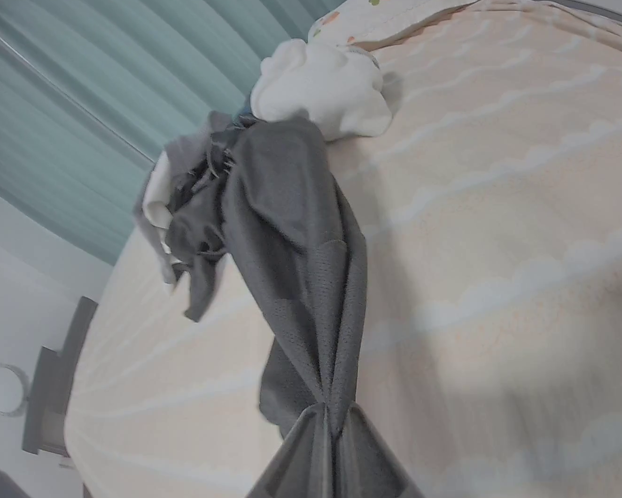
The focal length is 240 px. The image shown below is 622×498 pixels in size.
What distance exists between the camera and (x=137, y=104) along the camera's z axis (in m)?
1.24

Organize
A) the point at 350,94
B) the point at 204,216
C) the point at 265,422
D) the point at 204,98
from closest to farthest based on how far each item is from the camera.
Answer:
the point at 265,422
the point at 350,94
the point at 204,216
the point at 204,98

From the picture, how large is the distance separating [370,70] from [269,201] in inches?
7.34

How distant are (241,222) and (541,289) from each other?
184 millimetres

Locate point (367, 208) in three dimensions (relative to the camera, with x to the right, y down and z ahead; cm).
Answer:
(4.4, -3.2, 18.8)

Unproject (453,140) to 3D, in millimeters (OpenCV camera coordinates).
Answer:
(111, -89, 169)

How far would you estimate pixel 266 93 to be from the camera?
0.876ft

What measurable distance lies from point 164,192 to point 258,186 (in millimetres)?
239

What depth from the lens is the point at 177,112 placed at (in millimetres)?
1327

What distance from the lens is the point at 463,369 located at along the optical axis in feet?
0.30

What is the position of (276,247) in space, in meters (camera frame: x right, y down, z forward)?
(-0.024, -0.001, 0.165)

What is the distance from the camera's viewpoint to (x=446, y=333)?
0.343 feet

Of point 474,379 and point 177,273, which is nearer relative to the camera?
point 474,379

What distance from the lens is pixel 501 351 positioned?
8.4 cm

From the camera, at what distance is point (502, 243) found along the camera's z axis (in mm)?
109

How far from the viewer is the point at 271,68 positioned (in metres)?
0.26

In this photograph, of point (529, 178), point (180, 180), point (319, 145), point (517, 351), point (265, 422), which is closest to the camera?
point (517, 351)

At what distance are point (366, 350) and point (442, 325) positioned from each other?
0.04 m

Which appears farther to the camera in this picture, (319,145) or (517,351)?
(319,145)

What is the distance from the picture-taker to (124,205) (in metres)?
1.82

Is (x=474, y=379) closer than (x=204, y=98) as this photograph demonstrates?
Yes

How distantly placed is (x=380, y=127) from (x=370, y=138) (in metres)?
0.01

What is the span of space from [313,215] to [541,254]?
0.12m
